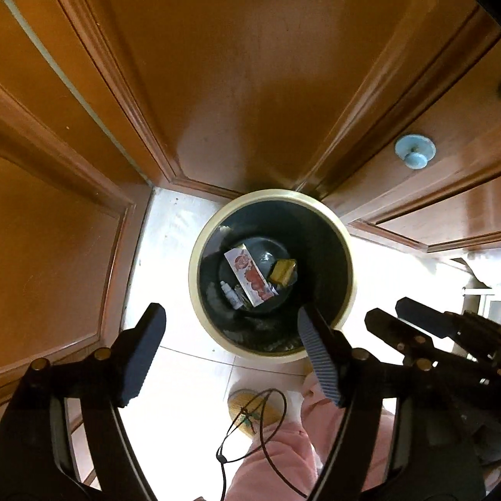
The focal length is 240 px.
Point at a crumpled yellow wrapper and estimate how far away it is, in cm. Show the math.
Location: (283, 269)
Opposite edges: (277, 285), (290, 258)
Apparent size = √((290 - 277)² + (285 - 258)²) = 30 px
Actual size ≈ 6.0 cm
Depth = focal length · actual size / apparent size = 240 · 6.0 / 30 = 48.0 cm
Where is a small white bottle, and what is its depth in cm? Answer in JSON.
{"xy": [229, 291], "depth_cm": 47.1}
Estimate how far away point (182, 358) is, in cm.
50.2
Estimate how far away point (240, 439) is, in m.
0.467
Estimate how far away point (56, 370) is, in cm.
6.1
